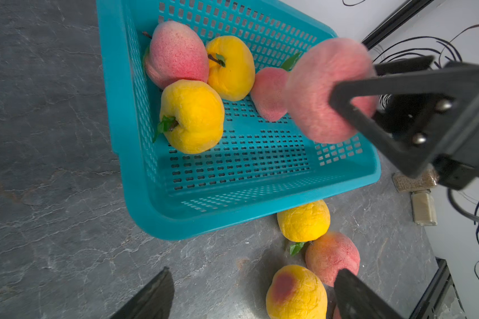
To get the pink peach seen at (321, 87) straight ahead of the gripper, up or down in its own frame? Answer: Up.
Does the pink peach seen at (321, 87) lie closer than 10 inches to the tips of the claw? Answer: Yes.
